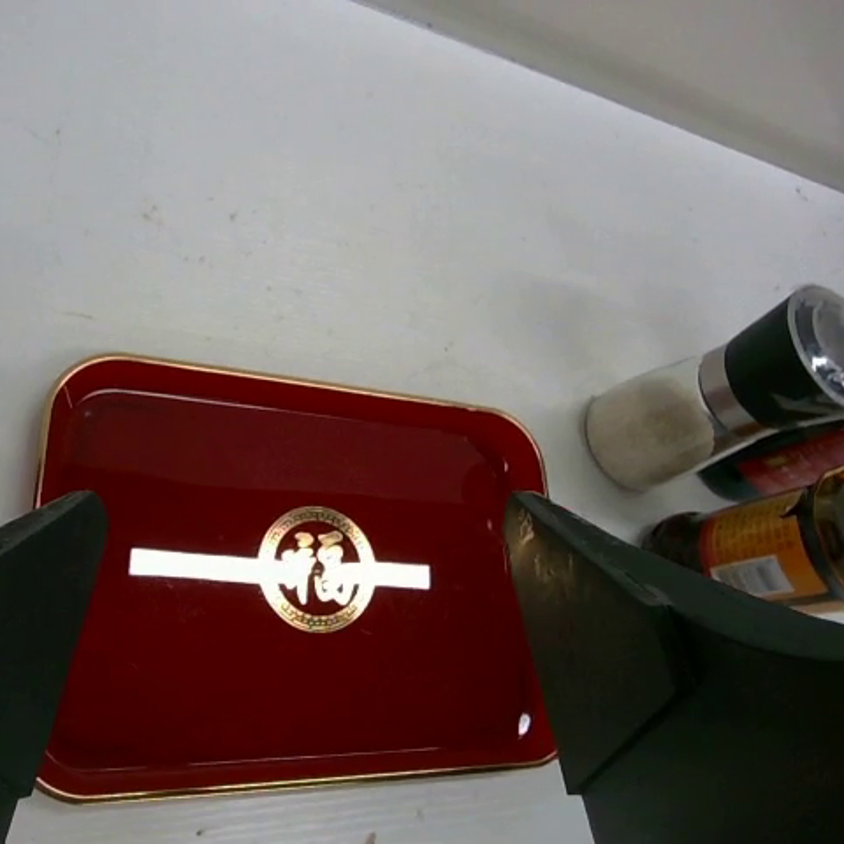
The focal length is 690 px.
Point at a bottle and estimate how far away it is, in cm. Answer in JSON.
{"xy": [806, 364], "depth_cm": 28.4}
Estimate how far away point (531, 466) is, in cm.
35.3
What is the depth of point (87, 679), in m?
0.254
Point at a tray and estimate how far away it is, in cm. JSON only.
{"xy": [303, 623], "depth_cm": 29.3}
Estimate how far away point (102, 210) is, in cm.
32.6
